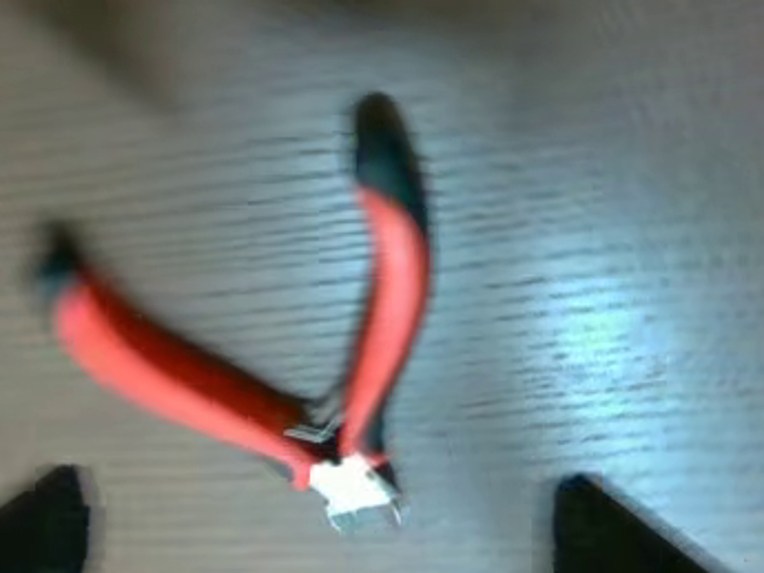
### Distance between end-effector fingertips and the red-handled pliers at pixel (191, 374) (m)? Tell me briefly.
0.073 m.

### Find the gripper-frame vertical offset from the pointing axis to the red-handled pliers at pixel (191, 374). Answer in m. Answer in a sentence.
You'd move 0.024 m down.

